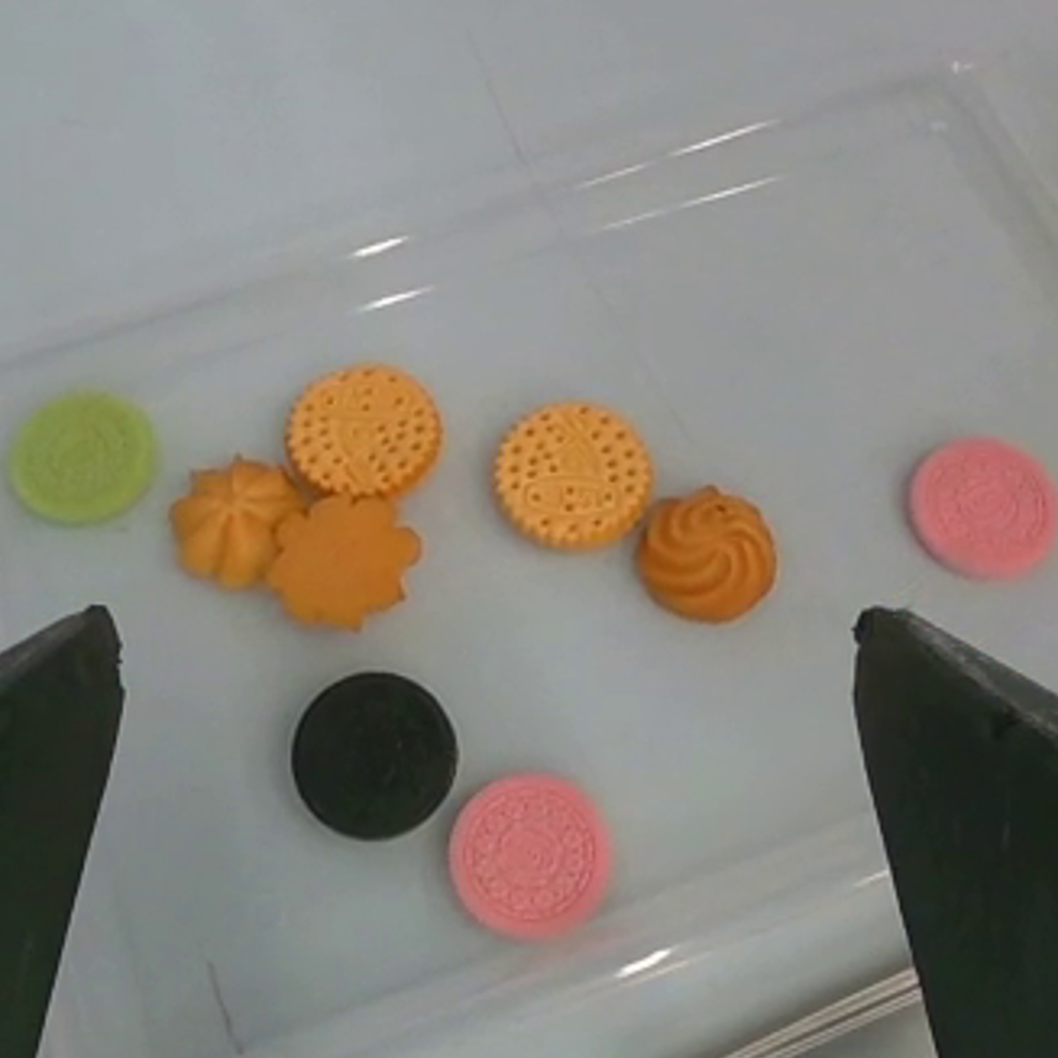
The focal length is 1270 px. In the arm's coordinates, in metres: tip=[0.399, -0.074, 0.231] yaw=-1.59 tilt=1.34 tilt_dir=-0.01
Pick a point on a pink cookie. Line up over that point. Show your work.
Pink cookie: at (532, 859)
Where the gripper would land: (521, 907)
Offset right in the image ≈ 0.003 m
Offset up in the image ≈ 0.013 m
Image right, in the arm's axes = (cos(yaw), sin(yaw)) = (cos(-1.59), sin(-1.59)) = (-0.019, -1.000)
Image up, in the arm's axes = (-sin(yaw), cos(yaw)) = (1.000, -0.019)
Move = offset right × image right + offset up × image up = 0.003 × (-0.019, -1.000) + 0.013 × (1.000, -0.019) = (0.013, -0.003) m
Goal = tip + move = (0.399, -0.074) + (0.013, -0.003) = (0.412, -0.077) m
Length of the move = √(0.013² + (-0.003)²) = 0.013 m
Lined up already (within 0.02 m)? 0.013 < 0.02, so yes
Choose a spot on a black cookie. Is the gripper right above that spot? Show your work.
Black cookie: at (373, 745)
Where the gripper would land: (521, 907)
Offset right in the image ≈ -0.040 m
Offset up in the image ≈ 0.042 m
Image right, in the arm's axes = (cos(yaw), sin(yaw)) = (cos(-1.59), sin(-1.59)) = (-0.019, -1.000)
Image up, in the arm's axes = (-sin(yaw), cos(yaw)) = (1.000, -0.019)
Move = offset right × image right + offset up × image up = -0.040 × (-0.019, -1.000) + 0.042 × (1.000, -0.019) = (0.043, 0.039) m
Goal = tip + move = (0.399, -0.074) + (0.043, 0.039) = (0.442, -0.035) m
Length of the move = √(0.043² + 0.039²) = 0.058 m
Lined up (within 0.02 m)? 0.058 ≥ 0.02, so no
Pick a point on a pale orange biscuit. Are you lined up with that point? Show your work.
Pale orange biscuit: at (574, 473)
Where the gripper would land: (521, 907)
Offset right in the image ≈ 0.018 m
Offset up in the image ≈ 0.126 m
Image right, in the arm's axes = (cos(yaw), sin(yaw)) = (cos(-1.59), sin(-1.59)) = (-0.019, -1.000)
Image up, in the arm's axes = (-sin(yaw), cos(yaw)) = (1.000, -0.019)
Move = offset right × image right + offset up × image up = 0.018 × (-0.019, -1.000) + 0.126 × (1.000, -0.019) = (0.126, -0.020) m
Goal = tip + move = (0.399, -0.074) + (0.126, -0.020) = (0.525, -0.094) m
Length of the move = √(0.126² + (-0.020)²) = 0.128 m
Lined up (within 0.02 m)? 0.128 ≥ 0.02, so no
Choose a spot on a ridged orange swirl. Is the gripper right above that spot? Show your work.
Ridged orange swirl: at (703, 561)
Where the gripper would land: (521, 907)
Offset right in the image ≈ 0.055 m
Offset up in the image ≈ 0.096 m
Image right, in the arm's axes = (cos(yaw), sin(yaw)) = (cos(-1.59), sin(-1.59)) = (-0.019, -1.000)
Image up, in the arm's axes = (-sin(yaw), cos(yaw)) = (1.000, -0.019)
Move = offset right × image right + offset up × image up = 0.055 × (-0.019, -1.000) + 0.096 × (1.000, -0.019) = (0.095, -0.057) m
Goal = tip + move = (0.399, -0.074) + (0.095, -0.057) = (0.494, -0.131) m
Length of the move = √(0.095² + (-0.057)²) = 0.111 m
Lined up (within 0.02 m)? 0.111 ≥ 0.02, so no
